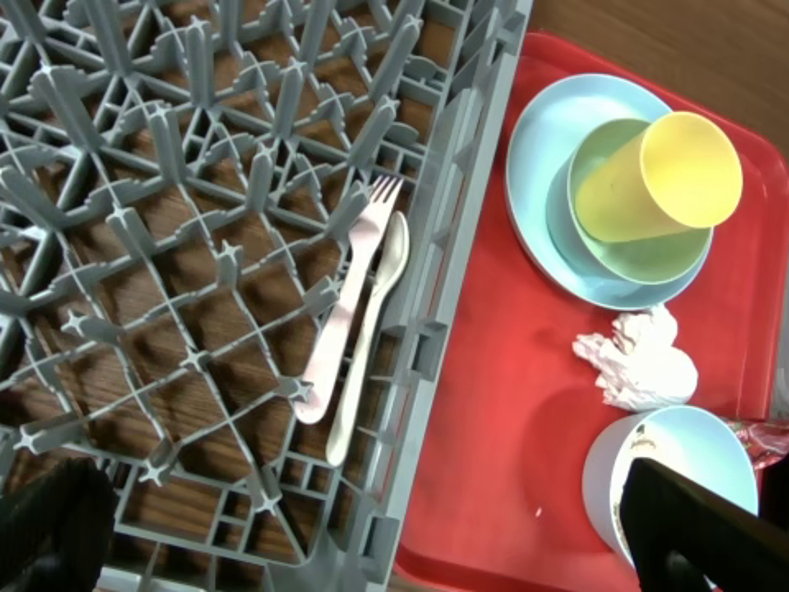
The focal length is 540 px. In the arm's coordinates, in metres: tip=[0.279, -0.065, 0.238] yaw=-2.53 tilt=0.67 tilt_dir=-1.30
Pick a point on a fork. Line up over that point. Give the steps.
Fork: pixel (341, 313)
Going straight down, the gripper lands at: (264, 415)
Gap right in the picture ≈ 0.040 m
Gap up in the picture ≈ 0.061 m
Picture right, in the arm's axes = (cos(yaw), sin(yaw)) = (cos(-2.53), sin(-2.53)) = (-0.819, -0.574)
Picture up, in the arm's axes = (-sin(yaw), cos(yaw)) = (0.574, -0.819)
Move = gap right × picture right + gap up × picture up = 0.040 × (-0.819, -0.574) + 0.061 × (0.574, -0.819) = (0.002, -0.073) m
New position = tip + move = (0.279, -0.065) + (0.002, -0.073) = (0.281, -0.138) m
Length of the move = √(0.002² + (-0.073)²) = 0.073 m
Lined up before the move (within 0.02 m)? 0.073 ≥ 0.02, so no
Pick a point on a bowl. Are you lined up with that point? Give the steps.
Bowl: pixel (636, 249)
Going straight down, the gripper lands at: (264, 415)
Gap right in the picture ≈ 0.261 m
Gap up in the picture ≈ 0.118 m
Picture right, in the arm's axes = (cos(yaw), sin(yaw)) = (cos(-2.53), sin(-2.53)) = (-0.819, -0.574)
Picture up, in the arm's axes = (-sin(yaw), cos(yaw)) = (0.574, -0.819)
Move = gap right × picture right + gap up × picture up = 0.261 × (-0.819, -0.574) + 0.118 × (0.574, -0.819) = (-0.146, -0.246) m
New position = tip + move = (0.279, -0.065) + (-0.146, -0.246) = (0.133, -0.311) m
Length of the move = √((-0.146)² + (-0.246)²) = 0.286 m
Lined up (within 0.02 m)? 0.286 ≥ 0.02, so no
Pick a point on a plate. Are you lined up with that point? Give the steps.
Plate: pixel (531, 157)
Going straight down, the gripper lands at: (264, 415)
Gap right in the picture ≈ 0.187 m
Gap up in the picture ≈ 0.186 m
Picture right, in the arm's axes = (cos(yaw), sin(yaw)) = (cos(-2.53), sin(-2.53)) = (-0.819, -0.574)
Picture up, in the arm's axes = (-sin(yaw), cos(yaw)) = (0.574, -0.819)
Move = gap right × picture right + gap up × picture up = 0.187 × (-0.819, -0.574) + 0.186 × (0.574, -0.819) = (-0.046, -0.260) m
New position = tip + move = (0.279, -0.065) + (-0.046, -0.260) = (0.233, -0.325) m
Length of the move = √((-0.046)² + (-0.260)²) = 0.264 m
Lined up (within 0.02 m)? 0.264 ≥ 0.02, so no
